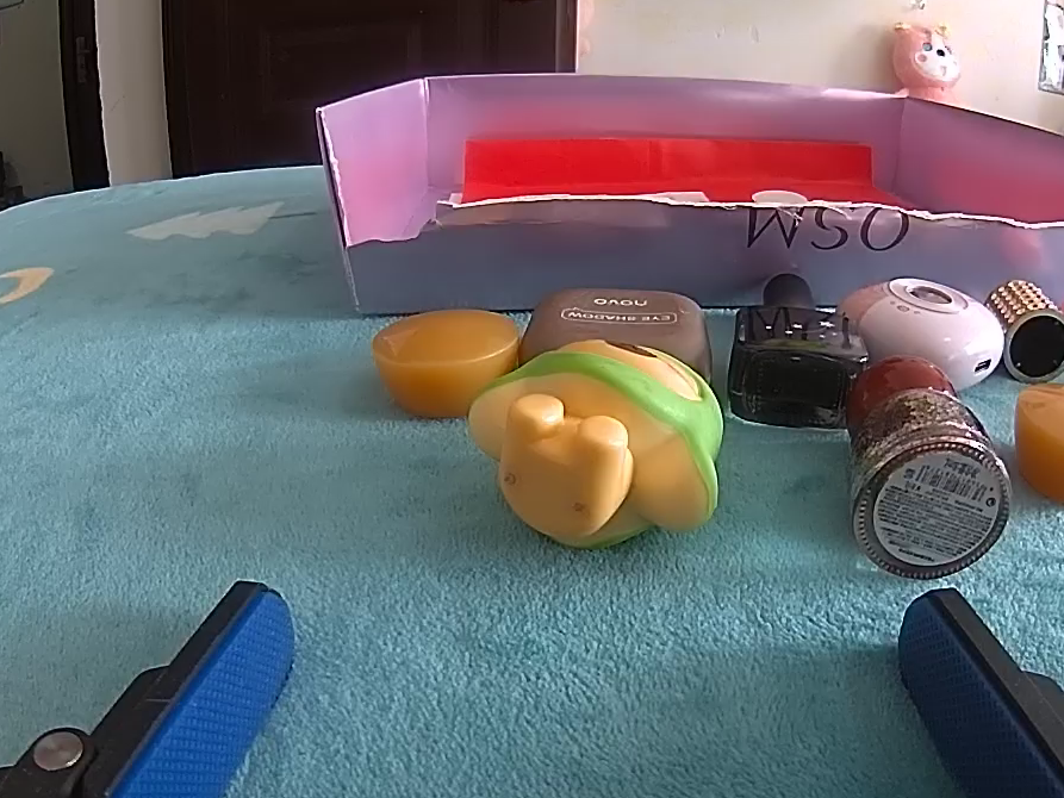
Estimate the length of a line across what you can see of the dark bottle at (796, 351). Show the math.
Physical size ~ 3.2 cm
Edge pixels: (735, 342), (867, 362)
Apparent size = sqrt((867 - 735)**2 + (362 - 342)**2) = 134 px
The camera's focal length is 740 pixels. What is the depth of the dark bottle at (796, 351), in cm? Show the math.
Distance from the camera = focal length * physical size / apparent size = 740 * 3.2 / 134 = 17.7 cm
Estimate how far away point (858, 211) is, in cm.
22.0
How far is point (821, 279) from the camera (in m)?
0.238
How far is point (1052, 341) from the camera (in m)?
0.193
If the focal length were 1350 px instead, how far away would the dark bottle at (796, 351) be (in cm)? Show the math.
Distance from the camera = focal length * physical size / apparent size = 1350 * 3.2 / 134 = 32.2 cm
